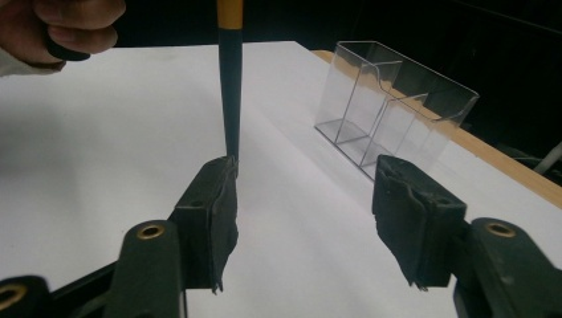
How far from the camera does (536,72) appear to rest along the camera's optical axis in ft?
4.01

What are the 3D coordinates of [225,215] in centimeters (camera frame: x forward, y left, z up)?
(8.0, 1.5, -1.6)

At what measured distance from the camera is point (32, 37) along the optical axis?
18.6 centimetres

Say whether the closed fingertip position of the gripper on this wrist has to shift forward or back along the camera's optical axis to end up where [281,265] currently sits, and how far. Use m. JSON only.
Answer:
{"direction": "forward", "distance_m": 0.089}

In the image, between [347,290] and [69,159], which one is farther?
[69,159]

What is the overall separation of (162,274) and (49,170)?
24.1 cm

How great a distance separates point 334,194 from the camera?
0.27m

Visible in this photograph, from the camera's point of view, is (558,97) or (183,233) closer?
(183,233)

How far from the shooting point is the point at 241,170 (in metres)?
0.27

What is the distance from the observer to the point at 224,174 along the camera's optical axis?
0.274ft

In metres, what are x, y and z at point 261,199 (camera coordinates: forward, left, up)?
(0.245, 0.016, -0.035)

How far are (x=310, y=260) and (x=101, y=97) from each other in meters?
0.28

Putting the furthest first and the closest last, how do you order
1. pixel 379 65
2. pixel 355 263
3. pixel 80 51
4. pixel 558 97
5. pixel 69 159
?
pixel 558 97 > pixel 379 65 > pixel 69 159 > pixel 355 263 > pixel 80 51

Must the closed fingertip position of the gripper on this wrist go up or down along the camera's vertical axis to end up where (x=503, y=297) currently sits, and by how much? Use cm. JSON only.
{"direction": "down", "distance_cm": 1.6}

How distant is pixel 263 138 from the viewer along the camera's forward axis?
1.029 ft

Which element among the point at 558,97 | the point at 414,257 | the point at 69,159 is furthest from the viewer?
the point at 558,97

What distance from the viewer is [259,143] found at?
0.997 feet

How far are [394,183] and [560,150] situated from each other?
1.68m

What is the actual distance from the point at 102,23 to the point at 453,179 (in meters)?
0.35

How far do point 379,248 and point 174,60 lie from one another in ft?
1.22

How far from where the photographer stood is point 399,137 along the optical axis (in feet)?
0.82

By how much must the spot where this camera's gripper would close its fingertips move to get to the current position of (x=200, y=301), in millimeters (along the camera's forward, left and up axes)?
(61, 57, -80)

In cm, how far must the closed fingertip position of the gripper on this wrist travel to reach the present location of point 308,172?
17.1

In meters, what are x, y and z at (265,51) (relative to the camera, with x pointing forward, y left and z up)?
(0.518, 0.026, 0.194)

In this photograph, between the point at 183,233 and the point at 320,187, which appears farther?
the point at 320,187

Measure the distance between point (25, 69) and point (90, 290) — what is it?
0.727ft

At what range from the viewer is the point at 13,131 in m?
0.25
